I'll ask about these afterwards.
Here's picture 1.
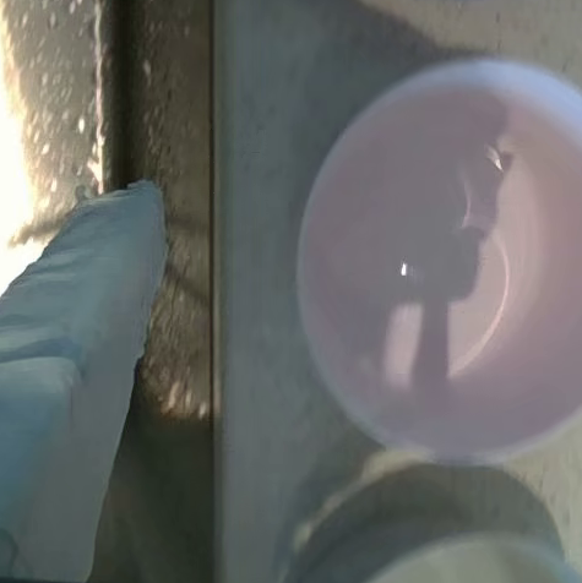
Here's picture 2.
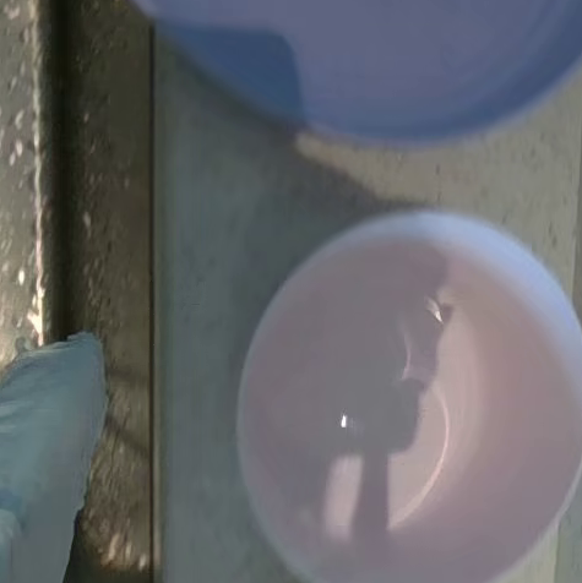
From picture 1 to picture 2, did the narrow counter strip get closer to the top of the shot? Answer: no
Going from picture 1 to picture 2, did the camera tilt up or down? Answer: up
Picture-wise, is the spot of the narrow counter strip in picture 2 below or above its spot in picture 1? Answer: below
